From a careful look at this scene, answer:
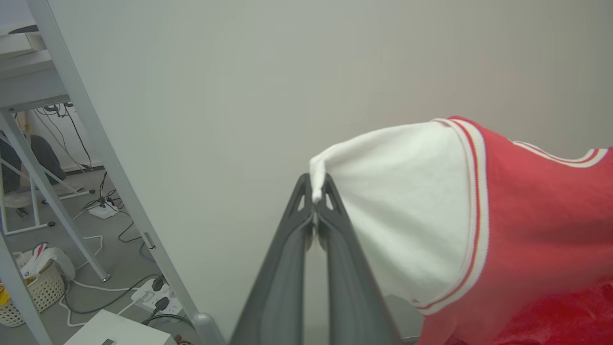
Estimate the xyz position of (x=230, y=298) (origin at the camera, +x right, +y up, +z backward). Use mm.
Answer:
(-136, -237, -412)

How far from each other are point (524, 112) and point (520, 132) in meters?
0.027

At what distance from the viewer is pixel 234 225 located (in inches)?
13.88

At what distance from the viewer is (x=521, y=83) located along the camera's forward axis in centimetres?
28.4

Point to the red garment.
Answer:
[527,215]

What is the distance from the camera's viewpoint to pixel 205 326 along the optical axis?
416mm

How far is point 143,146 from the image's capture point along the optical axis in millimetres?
303

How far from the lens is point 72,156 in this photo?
1.724 m

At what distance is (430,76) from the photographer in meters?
0.279

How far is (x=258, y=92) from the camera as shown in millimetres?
282

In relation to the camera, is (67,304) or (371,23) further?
(67,304)

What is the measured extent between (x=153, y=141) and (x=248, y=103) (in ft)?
0.449

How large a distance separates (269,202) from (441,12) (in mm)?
316

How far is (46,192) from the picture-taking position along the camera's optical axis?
0.692 metres

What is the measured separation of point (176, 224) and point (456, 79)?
431 millimetres

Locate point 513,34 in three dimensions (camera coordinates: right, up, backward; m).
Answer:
(0.243, 0.155, -0.262)

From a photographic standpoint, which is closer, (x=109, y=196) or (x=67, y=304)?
(x=67, y=304)

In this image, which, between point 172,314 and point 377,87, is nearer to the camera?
point 377,87
